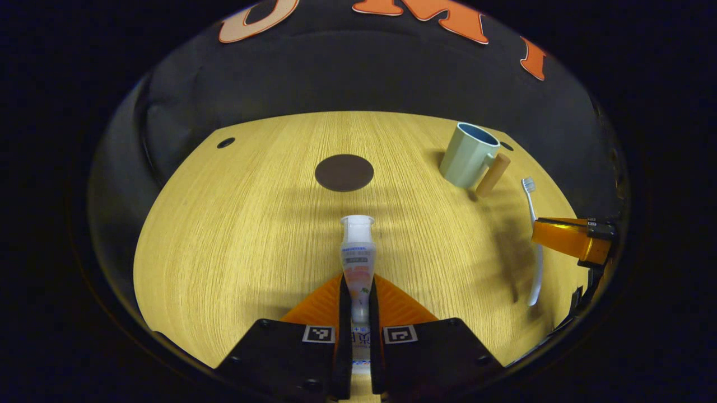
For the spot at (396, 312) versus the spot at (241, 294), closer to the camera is the spot at (396, 312).
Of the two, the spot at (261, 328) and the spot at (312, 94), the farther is the spot at (312, 94).
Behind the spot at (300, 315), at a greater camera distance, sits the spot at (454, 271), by 10.4 cm.
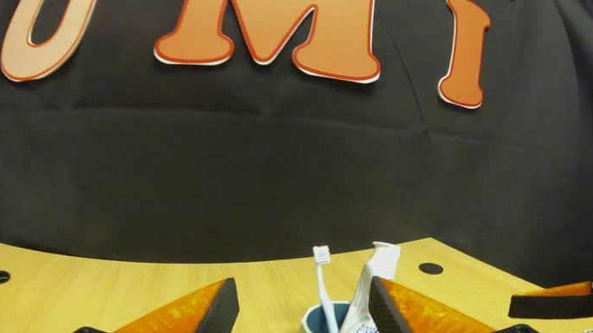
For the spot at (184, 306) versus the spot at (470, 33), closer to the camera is the spot at (184, 306).
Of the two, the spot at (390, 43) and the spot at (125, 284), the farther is the spot at (390, 43).
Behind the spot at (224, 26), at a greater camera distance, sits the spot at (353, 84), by 9.2 cm.
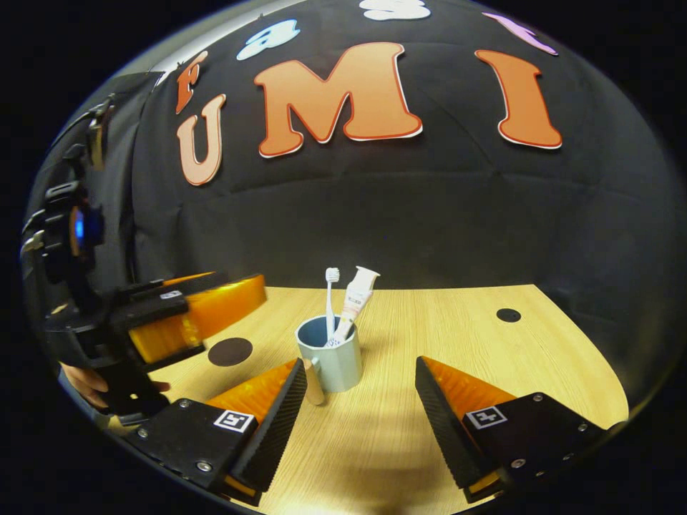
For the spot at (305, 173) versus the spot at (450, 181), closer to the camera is the spot at (450, 181).
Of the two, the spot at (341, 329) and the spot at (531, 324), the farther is the spot at (531, 324).
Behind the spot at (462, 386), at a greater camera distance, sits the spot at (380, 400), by 15.2 cm.
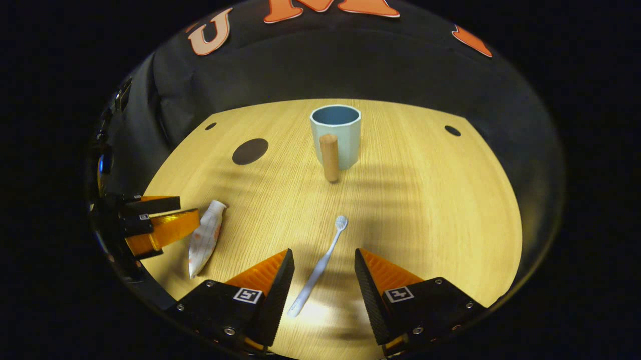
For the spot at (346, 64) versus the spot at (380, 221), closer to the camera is the spot at (380, 221).
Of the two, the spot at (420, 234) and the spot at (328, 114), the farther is the spot at (328, 114).
